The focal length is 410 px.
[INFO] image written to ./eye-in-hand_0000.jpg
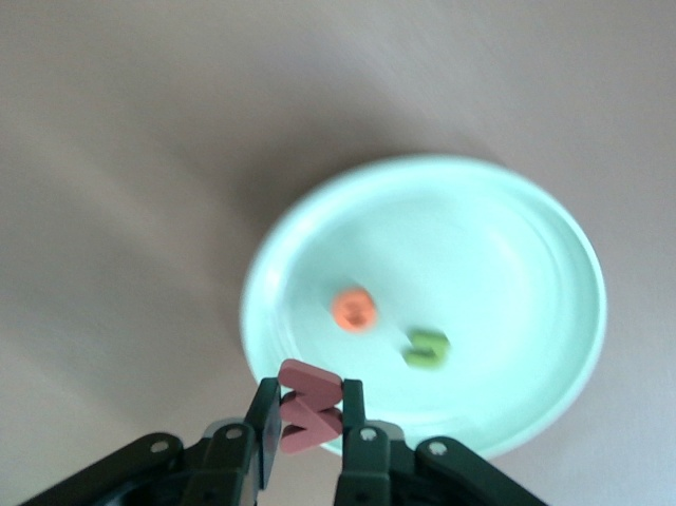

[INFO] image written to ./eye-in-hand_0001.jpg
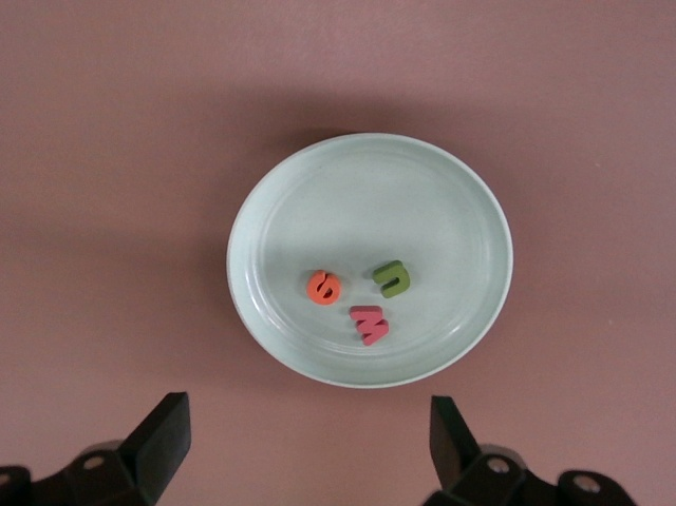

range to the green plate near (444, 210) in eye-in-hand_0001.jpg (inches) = 11.3
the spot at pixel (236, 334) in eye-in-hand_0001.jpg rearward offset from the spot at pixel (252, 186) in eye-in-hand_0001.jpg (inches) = 2.1
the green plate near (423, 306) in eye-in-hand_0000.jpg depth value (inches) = 9.7
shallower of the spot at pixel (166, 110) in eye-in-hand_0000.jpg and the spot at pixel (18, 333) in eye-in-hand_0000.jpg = spot at pixel (166, 110) in eye-in-hand_0000.jpg
